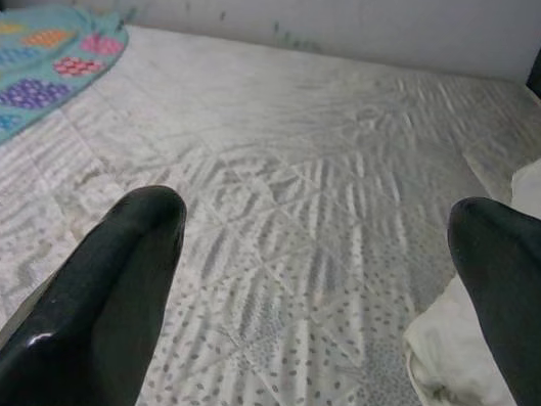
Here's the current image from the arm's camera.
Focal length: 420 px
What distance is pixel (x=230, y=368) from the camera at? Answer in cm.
Around 44.1 cm.
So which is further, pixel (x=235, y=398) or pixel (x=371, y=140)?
Pixel (x=371, y=140).
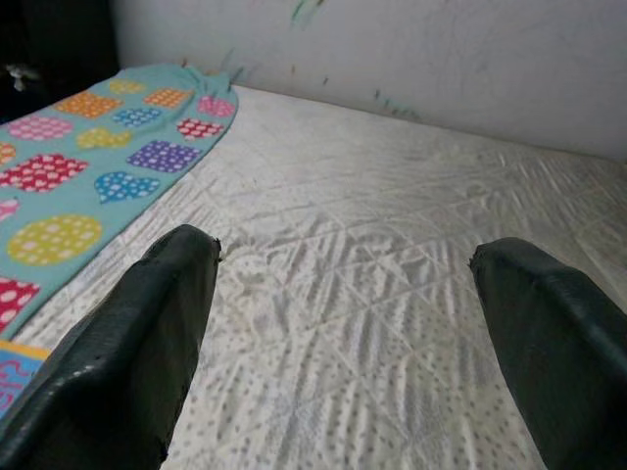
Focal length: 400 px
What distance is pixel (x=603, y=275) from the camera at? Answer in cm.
Around 77.4 cm.
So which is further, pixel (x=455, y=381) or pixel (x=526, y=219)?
Pixel (x=526, y=219).
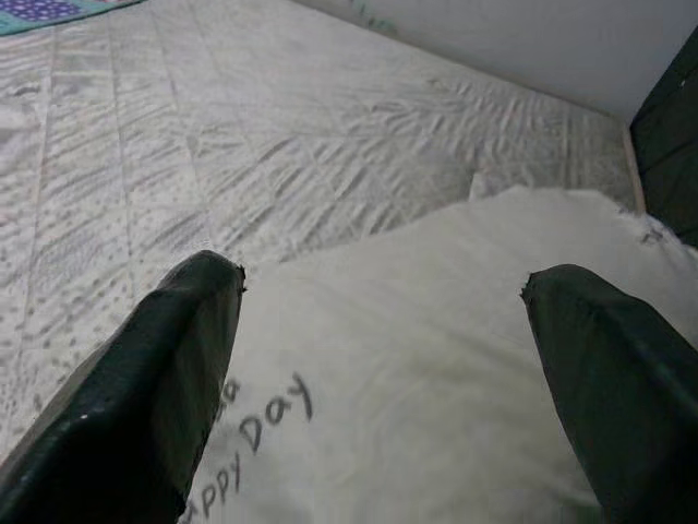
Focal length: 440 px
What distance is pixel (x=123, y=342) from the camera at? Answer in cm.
Around 6.4 cm.
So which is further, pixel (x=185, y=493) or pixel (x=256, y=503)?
Pixel (x=256, y=503).
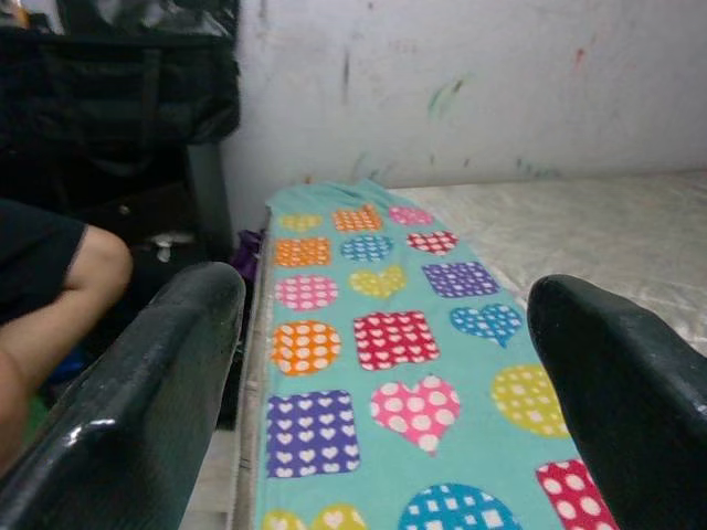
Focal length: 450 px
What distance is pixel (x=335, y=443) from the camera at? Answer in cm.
Around 53.2 cm.
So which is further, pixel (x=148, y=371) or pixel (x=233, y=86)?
Pixel (x=233, y=86).
